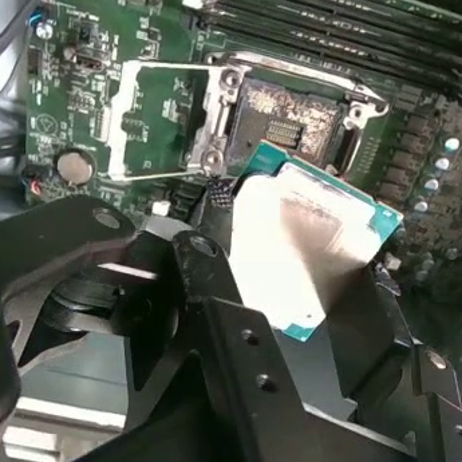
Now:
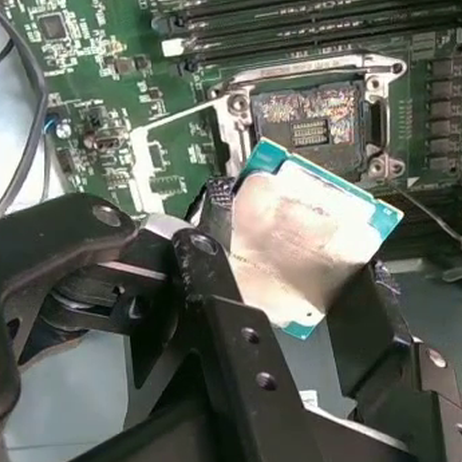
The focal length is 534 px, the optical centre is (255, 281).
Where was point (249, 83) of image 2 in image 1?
[248, 64]
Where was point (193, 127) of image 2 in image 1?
[178, 83]
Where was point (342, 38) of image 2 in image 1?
[345, 60]
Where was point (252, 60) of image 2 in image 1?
[258, 45]
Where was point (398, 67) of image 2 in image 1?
[381, 107]
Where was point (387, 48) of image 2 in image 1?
[378, 87]
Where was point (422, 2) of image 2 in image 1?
[422, 60]
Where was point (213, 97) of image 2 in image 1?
[209, 62]
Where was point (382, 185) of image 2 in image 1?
hidden
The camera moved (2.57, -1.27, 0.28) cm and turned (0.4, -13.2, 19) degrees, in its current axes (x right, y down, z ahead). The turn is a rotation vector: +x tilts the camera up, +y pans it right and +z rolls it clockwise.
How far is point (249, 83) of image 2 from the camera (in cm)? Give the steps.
Same point in image 1: (248, 64)
Lens distortion: small
Without the rotation = (248, 64) rotated by (-0.4, 13.2, -19) degrees = (299, 60)
Shift in x = 299 - 249 = 50 px
Pixels from centre = 299 - 255 = 44 px
Depth = (focal length × move right - pixels from centre × move ahead) / shift = (534 × 2.57 - 44 × 0.28) / 50 = (1372.38 - 12.32) / 50 = 1360.06 / 50 = 27.2 cm
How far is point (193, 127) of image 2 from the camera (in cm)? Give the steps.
Same point in image 1: (178, 83)
Lens distortion: small
Without the rotation = (178, 83) rotated by (-0.4, 13.2, -19) degrees = (241, 106)
Shift in x = 241 - 193 = 48 px
Pixels from centre = 241 - 255 = -14 px
Depth = (focal length × move right - pixels from centre × move ahead) / shift = (534 × 2.57 - (-14) × 0.28) / 48 = (1372.38 - (-3.92)) / 48 = 1376.3 / 48 = 28.7 cm
